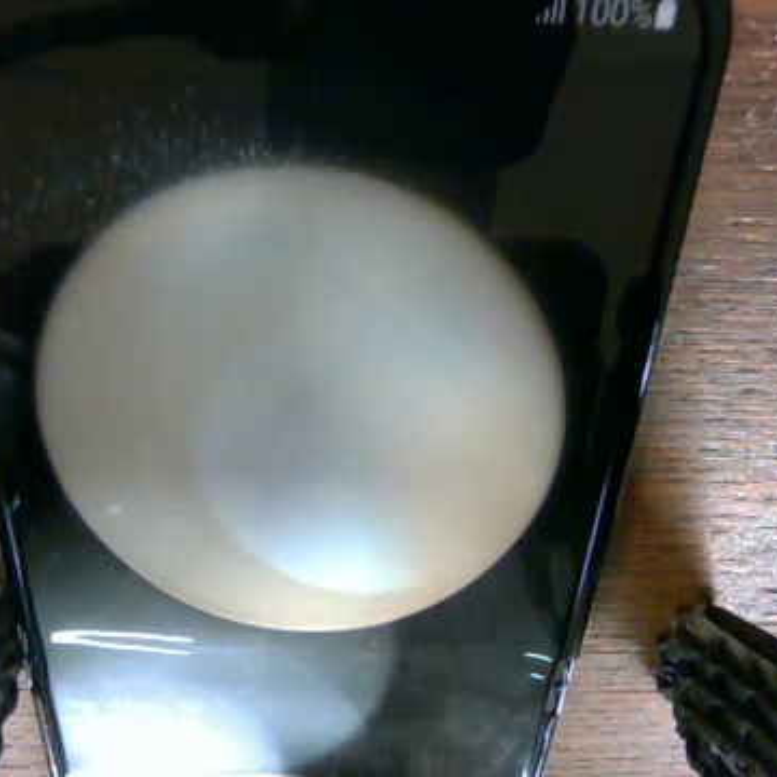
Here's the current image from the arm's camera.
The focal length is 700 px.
Query: lateral/vertical alignment correction for the phone at pixel (519, 106)
a. 0.016 m right; 0.067 m up
b. 0.016 m right; 0.067 m down
Result: a
